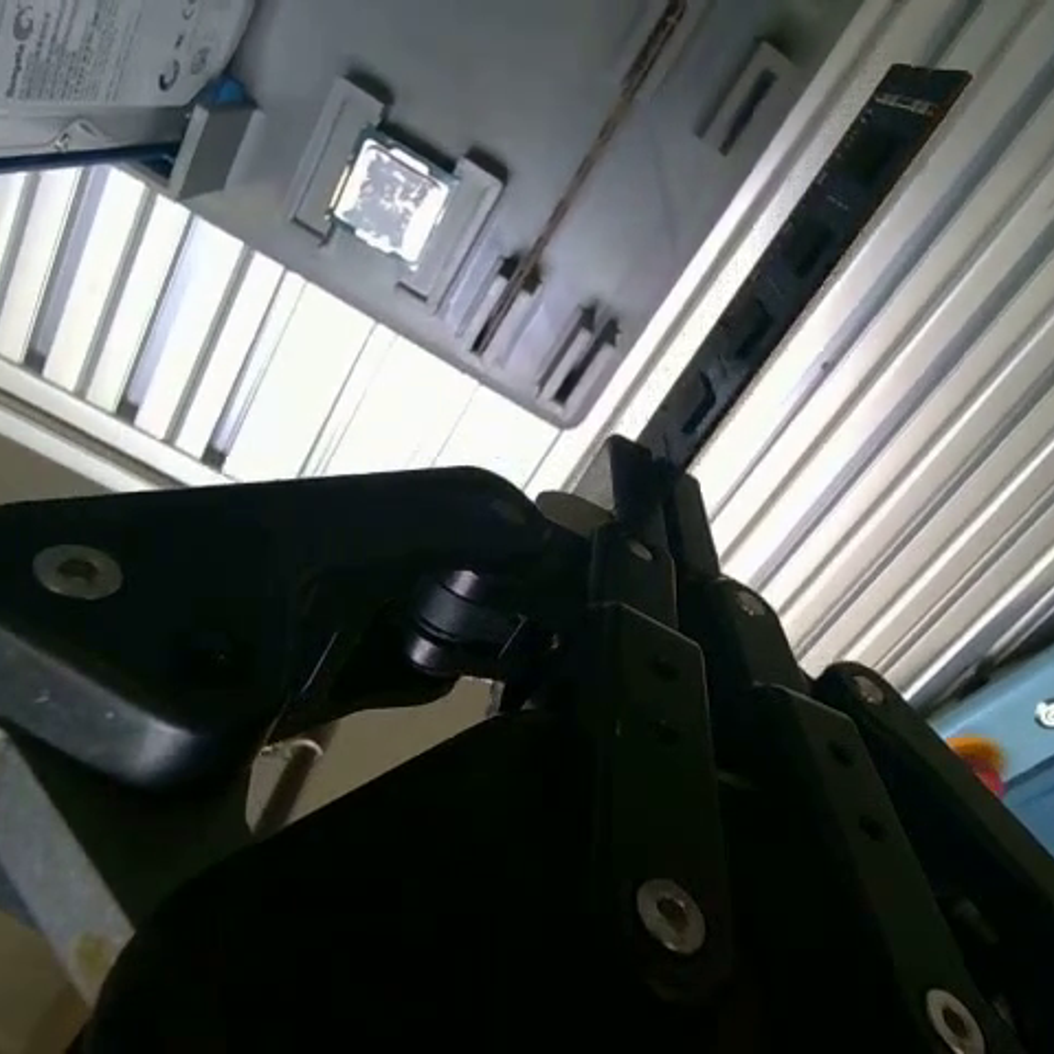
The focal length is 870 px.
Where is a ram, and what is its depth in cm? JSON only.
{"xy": [813, 242], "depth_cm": 13.8}
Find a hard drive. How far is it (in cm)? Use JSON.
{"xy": [86, 58], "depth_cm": 22.0}
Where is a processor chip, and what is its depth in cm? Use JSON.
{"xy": [389, 196], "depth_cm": 30.7}
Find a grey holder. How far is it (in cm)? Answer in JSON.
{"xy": [545, 154], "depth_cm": 30.9}
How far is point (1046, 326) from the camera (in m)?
0.340
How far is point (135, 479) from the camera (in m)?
0.383
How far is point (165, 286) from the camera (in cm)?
34.4
